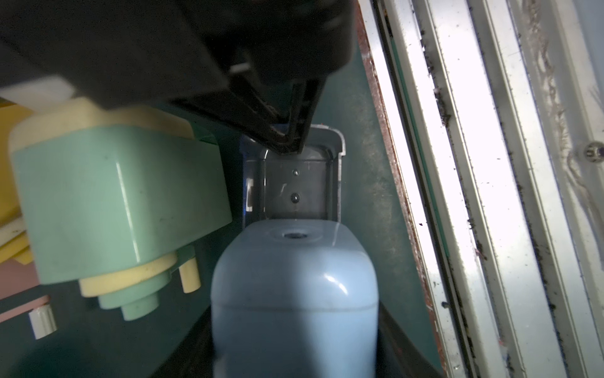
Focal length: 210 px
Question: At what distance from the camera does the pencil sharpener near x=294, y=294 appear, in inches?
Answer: 2.5 inches.

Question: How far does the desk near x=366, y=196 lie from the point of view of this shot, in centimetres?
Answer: 13.4 centimetres.

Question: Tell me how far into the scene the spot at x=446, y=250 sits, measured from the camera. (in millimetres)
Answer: 139 millimetres.

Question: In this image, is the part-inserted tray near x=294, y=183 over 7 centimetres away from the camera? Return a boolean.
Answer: True

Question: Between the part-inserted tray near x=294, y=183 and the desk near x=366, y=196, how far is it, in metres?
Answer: 0.046 metres.

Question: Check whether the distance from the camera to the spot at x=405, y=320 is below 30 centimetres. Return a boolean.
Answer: True

